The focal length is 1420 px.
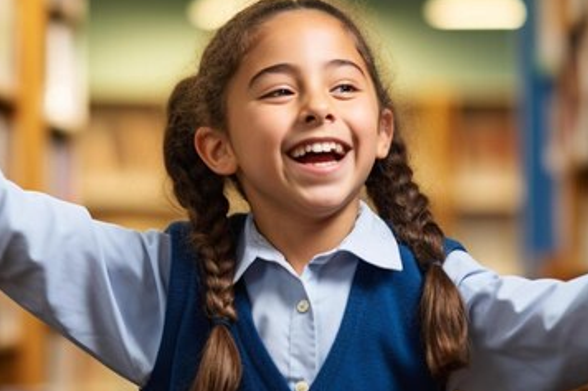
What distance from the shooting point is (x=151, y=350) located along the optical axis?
5.98ft

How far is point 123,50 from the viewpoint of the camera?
8.03 metres

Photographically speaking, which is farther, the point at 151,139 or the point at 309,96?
the point at 151,139

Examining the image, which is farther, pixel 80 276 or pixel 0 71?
pixel 0 71

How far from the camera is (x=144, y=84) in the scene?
798cm

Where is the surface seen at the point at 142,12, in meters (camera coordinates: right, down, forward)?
(-0.86, -1.04, 8.09)

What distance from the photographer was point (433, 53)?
8161mm

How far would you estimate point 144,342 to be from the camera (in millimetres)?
1820

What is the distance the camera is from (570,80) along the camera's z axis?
4600 millimetres

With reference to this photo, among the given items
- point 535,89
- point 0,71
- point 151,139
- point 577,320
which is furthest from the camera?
point 151,139

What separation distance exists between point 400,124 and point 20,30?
336 cm

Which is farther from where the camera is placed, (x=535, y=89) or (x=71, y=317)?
(x=535, y=89)

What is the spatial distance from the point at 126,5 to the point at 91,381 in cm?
216

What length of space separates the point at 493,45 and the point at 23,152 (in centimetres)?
382

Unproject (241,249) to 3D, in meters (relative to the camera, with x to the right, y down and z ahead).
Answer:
(-0.07, 0.07, 1.85)

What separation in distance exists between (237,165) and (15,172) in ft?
10.9

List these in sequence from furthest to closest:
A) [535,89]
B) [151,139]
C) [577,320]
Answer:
1. [151,139]
2. [535,89]
3. [577,320]

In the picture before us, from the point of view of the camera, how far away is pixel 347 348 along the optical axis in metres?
1.75

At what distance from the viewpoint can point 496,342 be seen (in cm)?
176

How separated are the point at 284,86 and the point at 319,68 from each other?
0.05m

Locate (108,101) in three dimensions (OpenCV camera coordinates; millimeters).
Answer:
(-1025, -519, 7839)

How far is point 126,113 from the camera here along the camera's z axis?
25.9 ft

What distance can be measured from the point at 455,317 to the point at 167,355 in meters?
0.37
